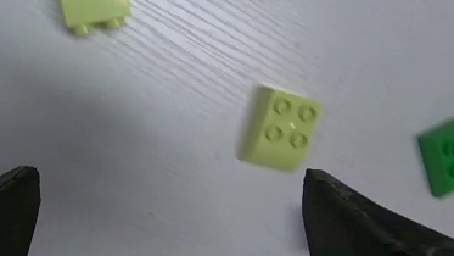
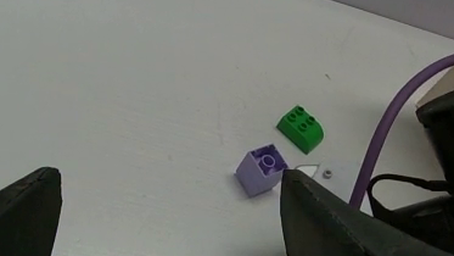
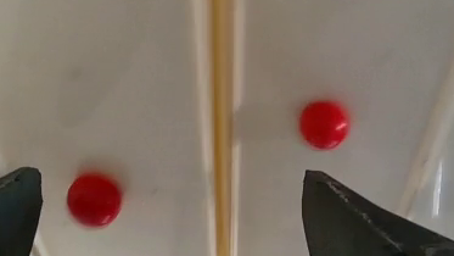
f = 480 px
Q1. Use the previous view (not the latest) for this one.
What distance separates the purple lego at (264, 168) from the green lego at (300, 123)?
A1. They're about 9.7 cm apart.

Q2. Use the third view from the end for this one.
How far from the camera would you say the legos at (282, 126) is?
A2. It's roughly 27.2 cm from the lens.

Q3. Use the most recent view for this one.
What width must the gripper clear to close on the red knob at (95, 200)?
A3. It measures about 1.9 cm.

